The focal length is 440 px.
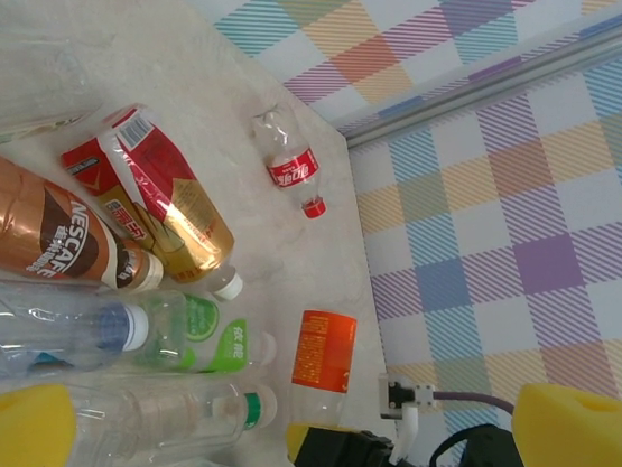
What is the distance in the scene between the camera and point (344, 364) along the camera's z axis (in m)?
0.425

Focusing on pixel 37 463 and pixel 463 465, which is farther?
pixel 463 465

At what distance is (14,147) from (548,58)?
814mm

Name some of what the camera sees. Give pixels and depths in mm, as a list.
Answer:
- brown-labelled bottle (33,234): 230 mm
- red-labelled bottle (294,173): 573 mm
- orange-labelled bottle (324,357): 420 mm

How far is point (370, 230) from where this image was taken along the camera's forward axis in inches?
35.83

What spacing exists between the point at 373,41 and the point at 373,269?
42.4 cm

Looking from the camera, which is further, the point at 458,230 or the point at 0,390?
the point at 458,230

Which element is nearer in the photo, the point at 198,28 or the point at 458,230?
the point at 198,28

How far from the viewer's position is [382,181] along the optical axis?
917 millimetres

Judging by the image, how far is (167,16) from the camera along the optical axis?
48.4 centimetres

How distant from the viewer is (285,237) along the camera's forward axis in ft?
1.943

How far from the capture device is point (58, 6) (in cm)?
35.4

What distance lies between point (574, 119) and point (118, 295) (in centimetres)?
78.4

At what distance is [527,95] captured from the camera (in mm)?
810

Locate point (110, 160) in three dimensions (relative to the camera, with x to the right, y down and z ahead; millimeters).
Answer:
(-138, -50, 296)

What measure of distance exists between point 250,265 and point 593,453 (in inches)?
17.65

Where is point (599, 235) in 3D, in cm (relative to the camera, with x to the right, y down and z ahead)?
(46.0, 0.4, 72.1)

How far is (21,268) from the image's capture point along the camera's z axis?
238 mm
